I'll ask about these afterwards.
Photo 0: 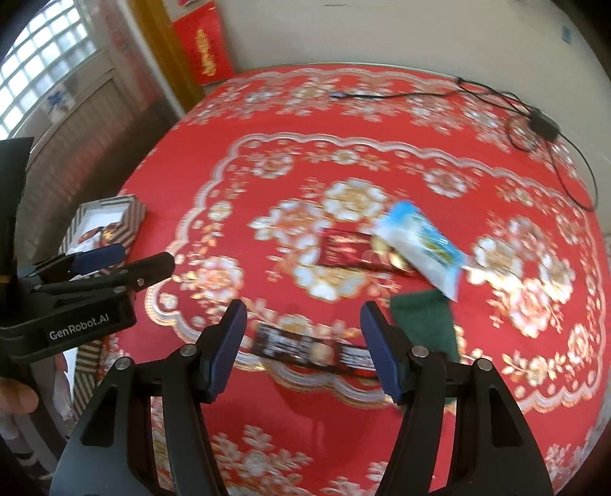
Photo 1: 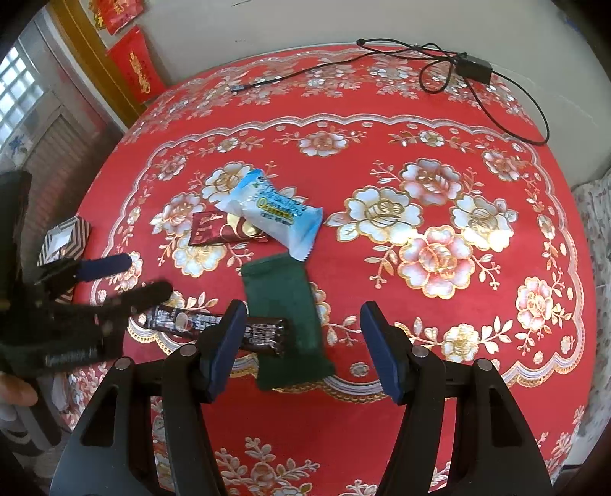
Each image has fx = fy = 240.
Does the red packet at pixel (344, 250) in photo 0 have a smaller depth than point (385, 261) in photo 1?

No.

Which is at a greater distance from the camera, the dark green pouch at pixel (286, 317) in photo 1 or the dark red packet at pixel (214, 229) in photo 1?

The dark red packet.

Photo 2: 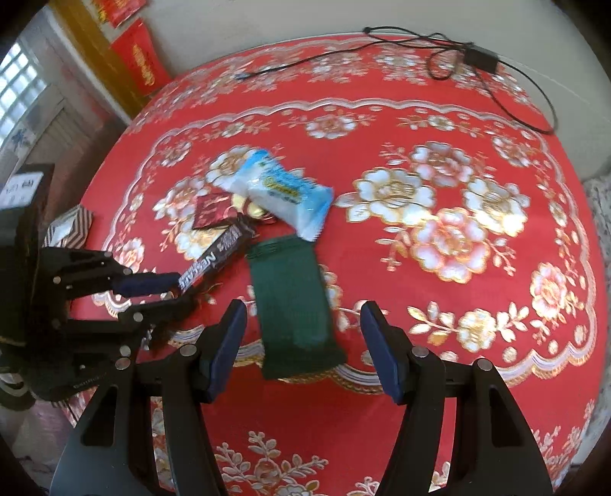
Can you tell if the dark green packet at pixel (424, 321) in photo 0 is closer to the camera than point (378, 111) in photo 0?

Yes.

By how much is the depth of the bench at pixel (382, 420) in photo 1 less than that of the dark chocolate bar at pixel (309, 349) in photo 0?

40 mm.

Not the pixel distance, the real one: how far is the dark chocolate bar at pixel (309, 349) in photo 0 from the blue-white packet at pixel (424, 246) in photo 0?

111 mm.

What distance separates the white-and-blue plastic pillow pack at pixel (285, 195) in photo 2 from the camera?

154 mm.

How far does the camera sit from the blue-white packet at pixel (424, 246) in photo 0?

156 mm.

